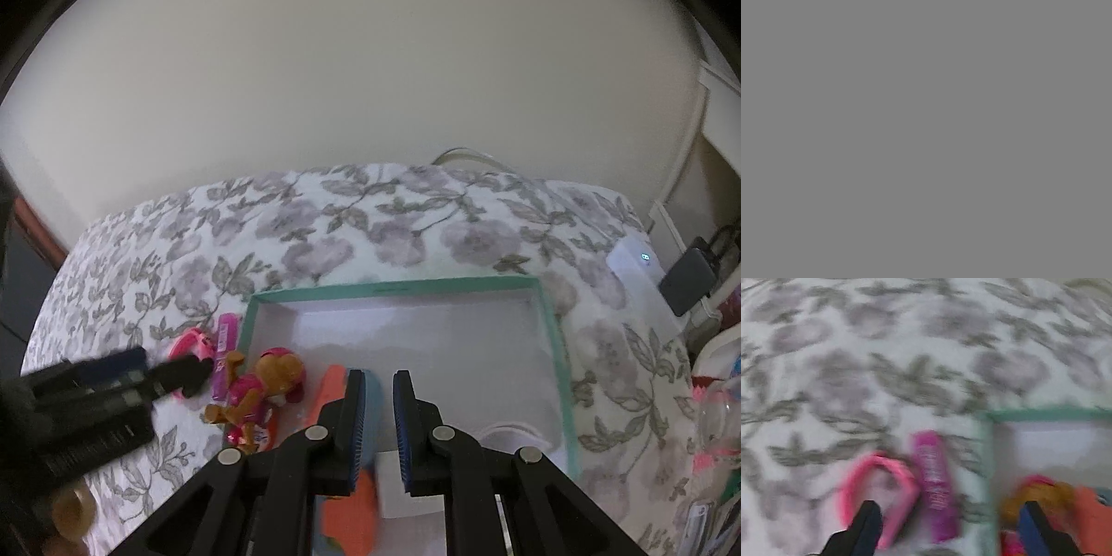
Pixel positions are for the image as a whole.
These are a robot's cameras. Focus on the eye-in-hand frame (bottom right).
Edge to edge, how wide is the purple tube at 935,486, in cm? 2.3 cm.
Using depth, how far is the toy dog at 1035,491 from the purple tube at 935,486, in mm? 67 mm.
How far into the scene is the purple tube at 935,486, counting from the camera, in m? 0.192 m.
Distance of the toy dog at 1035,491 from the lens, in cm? 17.1 cm.
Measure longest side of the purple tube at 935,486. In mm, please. 79 mm.
